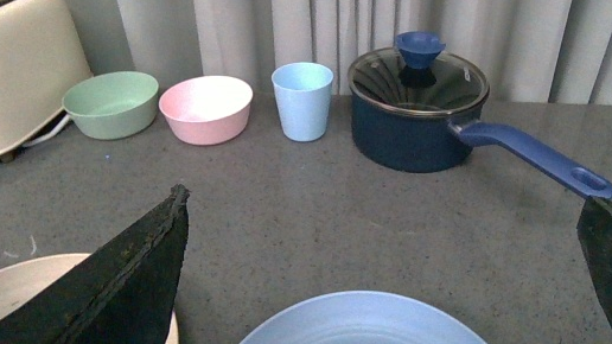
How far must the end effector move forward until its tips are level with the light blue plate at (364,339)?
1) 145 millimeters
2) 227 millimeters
1
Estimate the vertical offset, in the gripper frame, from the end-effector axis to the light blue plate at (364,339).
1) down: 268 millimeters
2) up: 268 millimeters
1
